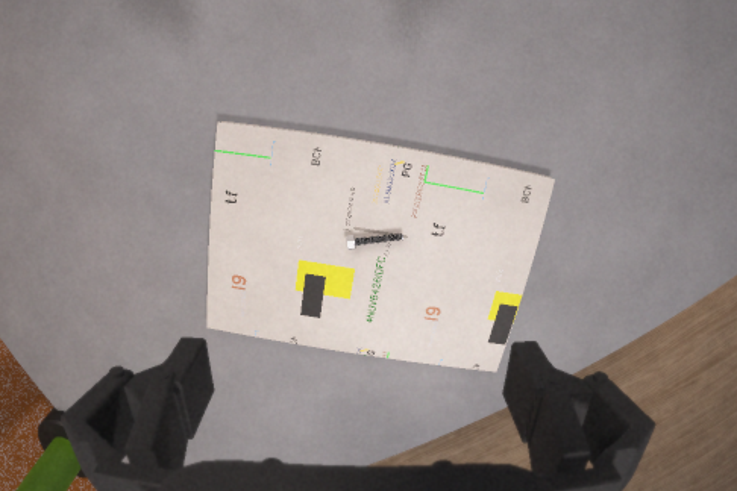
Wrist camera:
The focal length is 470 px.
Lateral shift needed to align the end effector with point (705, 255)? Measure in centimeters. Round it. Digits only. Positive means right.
31
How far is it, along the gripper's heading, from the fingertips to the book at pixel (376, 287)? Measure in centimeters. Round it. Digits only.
19
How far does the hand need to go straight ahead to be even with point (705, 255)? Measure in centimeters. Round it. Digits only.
19
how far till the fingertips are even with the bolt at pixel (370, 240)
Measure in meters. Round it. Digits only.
0.18
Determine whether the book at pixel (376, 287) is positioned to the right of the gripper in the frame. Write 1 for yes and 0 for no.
1
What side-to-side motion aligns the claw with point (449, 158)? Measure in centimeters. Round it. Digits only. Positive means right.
6
